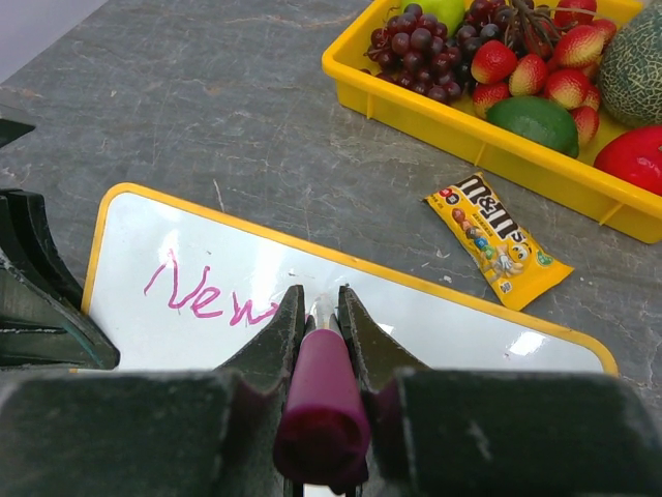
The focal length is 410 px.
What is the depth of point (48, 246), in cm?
26.5
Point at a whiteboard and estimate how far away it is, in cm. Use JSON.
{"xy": [187, 279], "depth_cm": 24.1}
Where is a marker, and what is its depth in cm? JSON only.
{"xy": [323, 435], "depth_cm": 6.5}
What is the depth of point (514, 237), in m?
0.351
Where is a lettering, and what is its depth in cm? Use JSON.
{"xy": [205, 294], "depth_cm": 23.9}
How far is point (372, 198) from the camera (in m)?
0.404
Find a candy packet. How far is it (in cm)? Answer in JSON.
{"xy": [515, 266], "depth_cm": 34.4}
